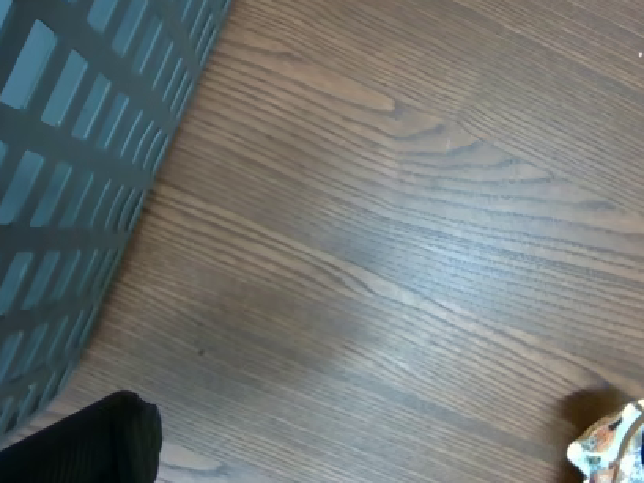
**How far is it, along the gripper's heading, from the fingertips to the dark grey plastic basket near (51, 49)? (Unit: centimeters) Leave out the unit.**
9.8

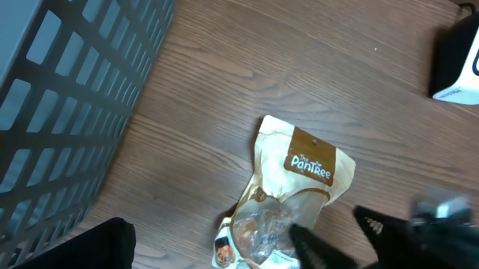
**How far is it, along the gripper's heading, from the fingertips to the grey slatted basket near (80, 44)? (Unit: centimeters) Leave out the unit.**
10.0

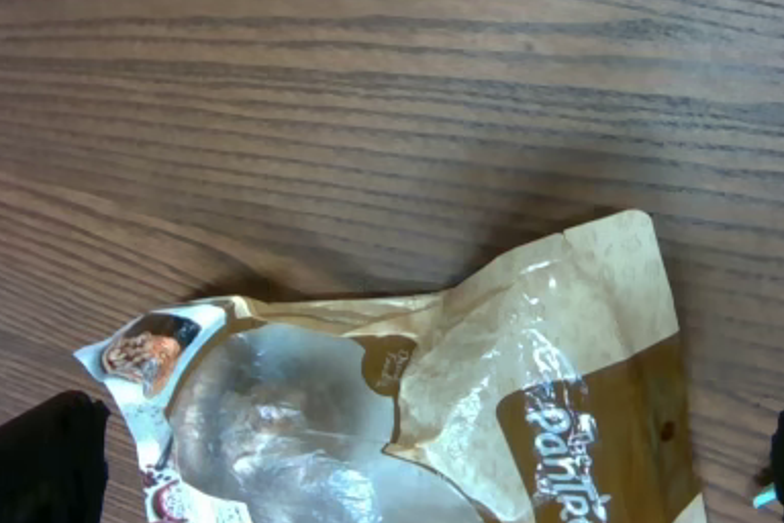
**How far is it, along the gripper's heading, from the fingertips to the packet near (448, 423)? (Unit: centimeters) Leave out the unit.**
9.2

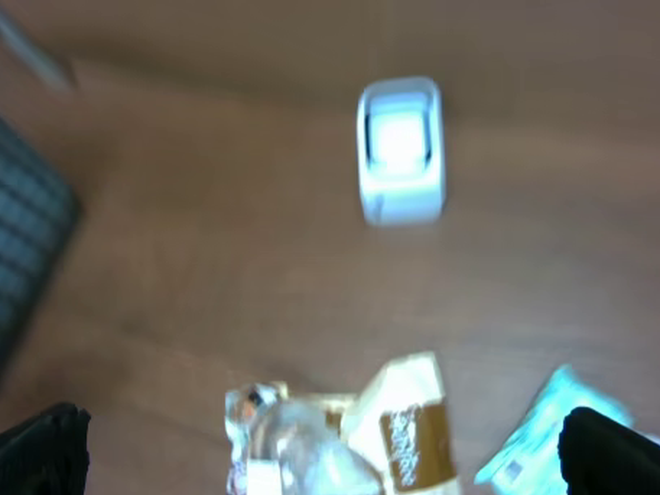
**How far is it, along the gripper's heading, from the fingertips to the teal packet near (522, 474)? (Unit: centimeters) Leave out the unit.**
21.8

